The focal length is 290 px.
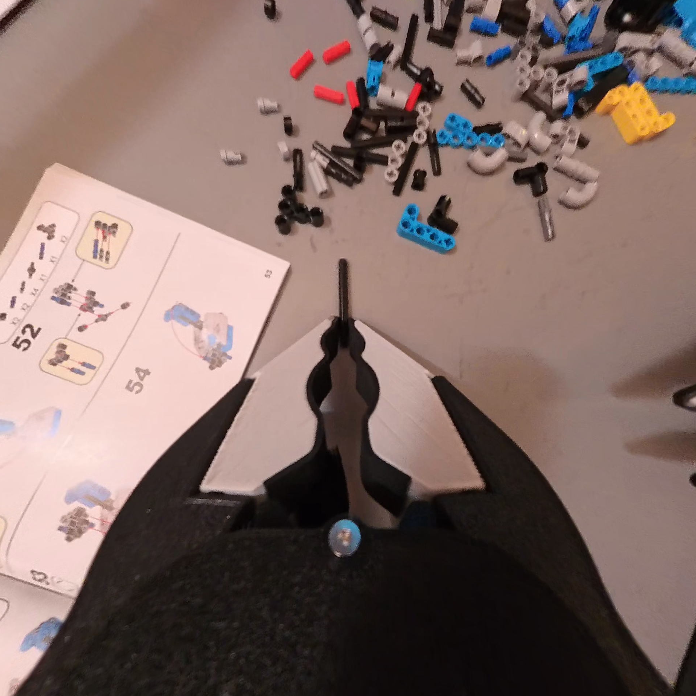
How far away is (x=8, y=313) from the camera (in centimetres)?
13.7

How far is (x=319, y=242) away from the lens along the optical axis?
0.517ft

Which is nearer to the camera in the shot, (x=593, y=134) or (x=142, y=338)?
(x=142, y=338)

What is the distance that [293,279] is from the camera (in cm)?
15.5

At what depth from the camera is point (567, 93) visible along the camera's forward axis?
0.163 meters

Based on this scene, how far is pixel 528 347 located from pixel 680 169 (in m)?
0.149

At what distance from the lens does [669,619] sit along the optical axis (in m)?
0.162

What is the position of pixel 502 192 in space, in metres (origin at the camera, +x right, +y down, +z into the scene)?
(0.088, -0.089, 0.168)

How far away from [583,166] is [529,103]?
49mm

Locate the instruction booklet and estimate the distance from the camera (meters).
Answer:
[123, 339], 0.142 meters

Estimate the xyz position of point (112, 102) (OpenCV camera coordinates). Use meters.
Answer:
(-0.121, -0.127, 0.152)

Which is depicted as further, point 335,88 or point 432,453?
point 335,88

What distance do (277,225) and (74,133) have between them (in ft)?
0.369

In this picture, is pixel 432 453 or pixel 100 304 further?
pixel 100 304

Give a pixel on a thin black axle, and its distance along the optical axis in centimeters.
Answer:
(342, 286), 15.3 centimeters

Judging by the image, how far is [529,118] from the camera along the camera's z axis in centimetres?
17.1

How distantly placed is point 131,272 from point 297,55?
0.485 feet

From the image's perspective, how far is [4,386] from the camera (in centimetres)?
13.1

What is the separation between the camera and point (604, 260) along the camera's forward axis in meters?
0.171
